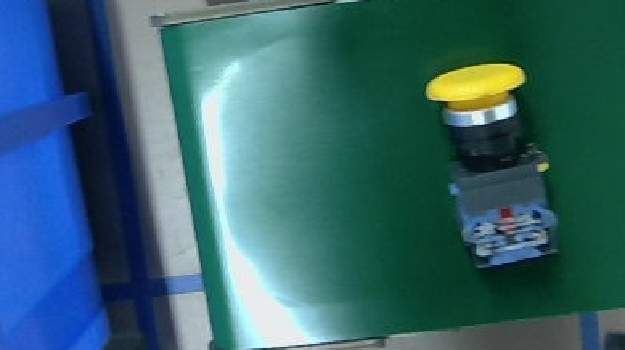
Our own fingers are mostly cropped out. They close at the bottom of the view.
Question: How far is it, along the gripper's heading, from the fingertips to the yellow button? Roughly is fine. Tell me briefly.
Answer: Around 15 cm forward.

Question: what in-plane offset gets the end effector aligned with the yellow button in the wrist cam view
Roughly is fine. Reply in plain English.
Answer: 5 cm right and 4 cm up to line up with the yellow button.

